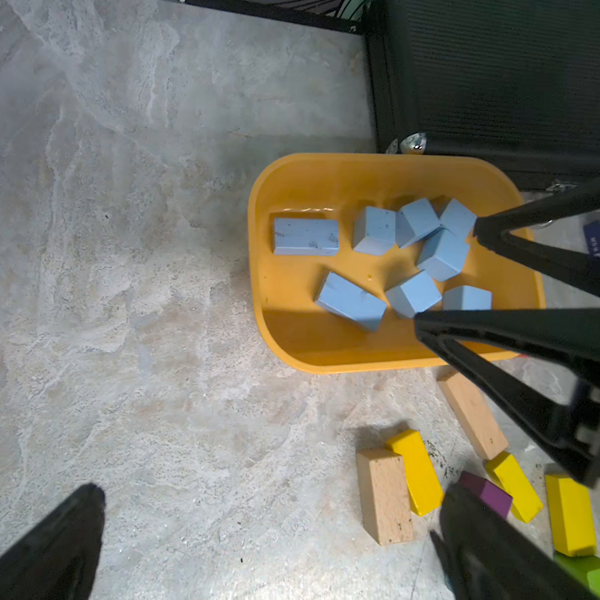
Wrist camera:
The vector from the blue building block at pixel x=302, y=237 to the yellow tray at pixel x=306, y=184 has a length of 4 cm.
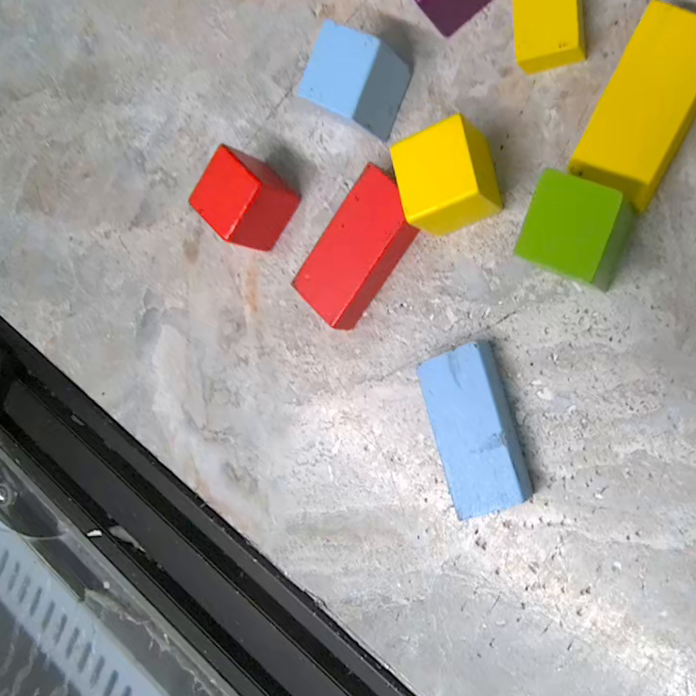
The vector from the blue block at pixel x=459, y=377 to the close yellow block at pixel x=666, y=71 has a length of 12 cm.
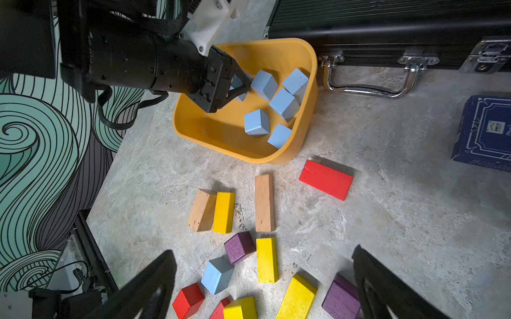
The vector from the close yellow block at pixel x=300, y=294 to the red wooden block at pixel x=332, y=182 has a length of 13 cm.
